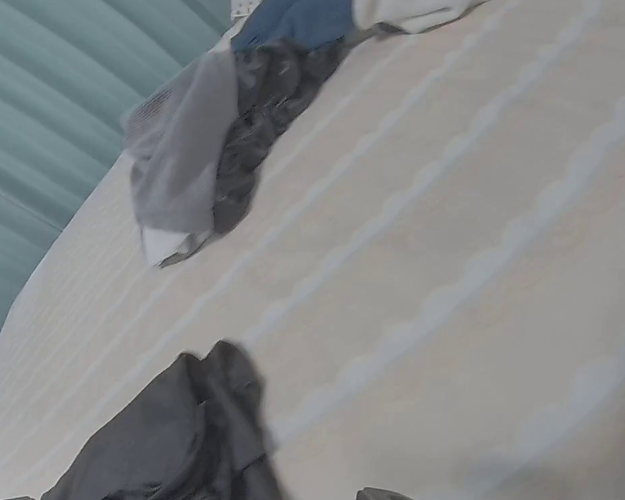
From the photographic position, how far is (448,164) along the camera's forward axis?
0.780ft

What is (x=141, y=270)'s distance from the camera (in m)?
0.43

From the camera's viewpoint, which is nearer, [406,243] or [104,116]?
[406,243]

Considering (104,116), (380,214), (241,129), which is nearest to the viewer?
(380,214)

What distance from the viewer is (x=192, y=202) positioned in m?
0.32

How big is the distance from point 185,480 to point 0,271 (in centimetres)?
204.2

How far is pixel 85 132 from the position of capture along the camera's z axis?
132.3 cm

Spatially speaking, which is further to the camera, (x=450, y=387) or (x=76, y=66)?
(x=76, y=66)

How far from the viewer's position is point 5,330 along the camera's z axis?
3.319 ft

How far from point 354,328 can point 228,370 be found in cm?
8.9

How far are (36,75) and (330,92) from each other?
144.4 centimetres

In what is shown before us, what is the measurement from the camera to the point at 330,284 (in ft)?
0.77

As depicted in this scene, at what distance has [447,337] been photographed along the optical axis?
17.3 cm

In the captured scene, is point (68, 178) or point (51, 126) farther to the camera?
point (68, 178)

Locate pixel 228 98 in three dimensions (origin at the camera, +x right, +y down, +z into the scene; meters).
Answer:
(-0.080, -0.163, 0.363)

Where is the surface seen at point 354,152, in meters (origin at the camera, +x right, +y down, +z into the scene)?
(0.036, -0.081, 0.303)

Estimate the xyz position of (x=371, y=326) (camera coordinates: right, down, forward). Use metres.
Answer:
(0.034, 0.041, 0.199)

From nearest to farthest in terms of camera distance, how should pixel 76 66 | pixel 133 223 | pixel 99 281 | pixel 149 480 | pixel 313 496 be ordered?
pixel 313 496 → pixel 149 480 → pixel 99 281 → pixel 133 223 → pixel 76 66

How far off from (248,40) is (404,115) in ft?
0.82

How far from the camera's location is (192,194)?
12.62 inches

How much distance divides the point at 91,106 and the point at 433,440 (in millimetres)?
1659

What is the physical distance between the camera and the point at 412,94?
0.996ft

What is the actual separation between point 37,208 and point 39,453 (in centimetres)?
151.3
